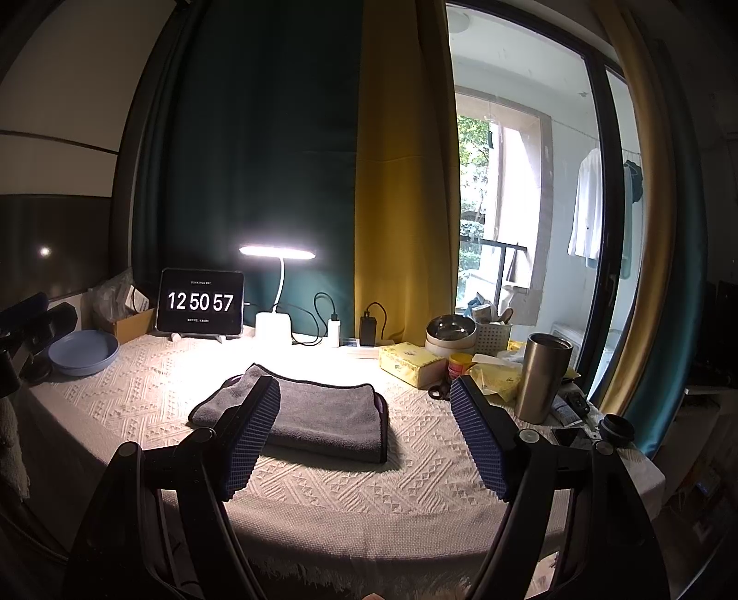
Could you work out how the desk lamp seen at (272, 326) must move to reach the metal bowl seen at (447, 330), in terms of the camera's left/right, up/down and forward/back? Measure in centimetres. Count right and up and forward as positive. Format: JSON
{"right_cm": 43.6, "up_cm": -0.7, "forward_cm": -2.9}

Which direction, right or left, gets the desk lamp over to the yellow tissue pack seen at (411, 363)? Format: JSON
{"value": "right"}

Relative position in the image: is the metal bowl seen at (447, 330) right or left of the towel seen at (324, 419)? Format: JSON
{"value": "right"}

Which way in the image, up or down, should the robot move the desk lamp to put it at the towel seen at (324, 419)? Format: JSON
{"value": "down"}

depth check: moving the metal bowl seen at (447, 330) to the towel seen at (324, 419), does it go closer to the camera or farther from it? Format: JSON
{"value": "closer"}

